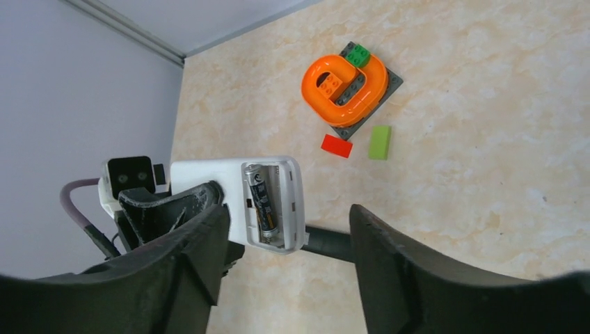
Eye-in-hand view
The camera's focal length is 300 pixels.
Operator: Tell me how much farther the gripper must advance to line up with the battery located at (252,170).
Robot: In the gripper's forward direction, the gap from the tips to the battery located at (252,170) measures 1.1 inches.
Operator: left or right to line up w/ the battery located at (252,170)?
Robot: The side of the gripper that the battery located at (252,170) is on is the left.
